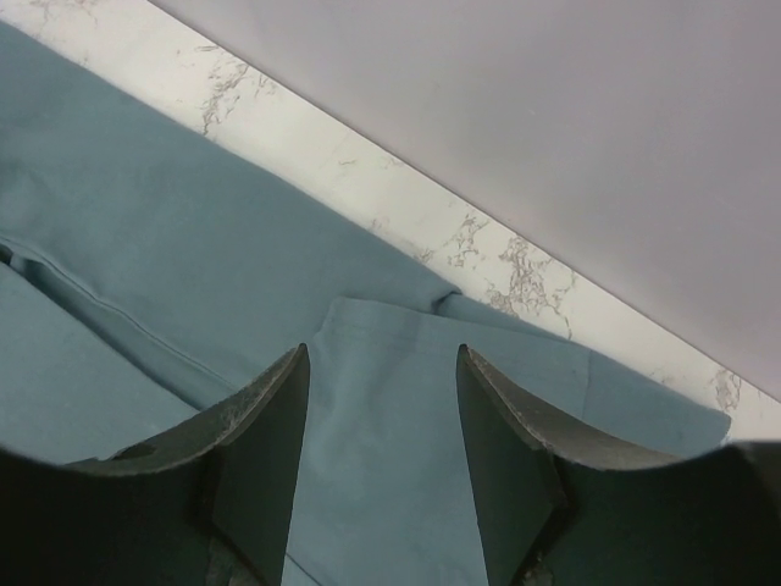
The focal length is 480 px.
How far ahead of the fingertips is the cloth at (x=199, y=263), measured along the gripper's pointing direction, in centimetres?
14.4 centimetres in the pointing direction.
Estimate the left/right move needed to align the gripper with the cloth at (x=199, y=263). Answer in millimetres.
From here, 124 millimetres to the left.
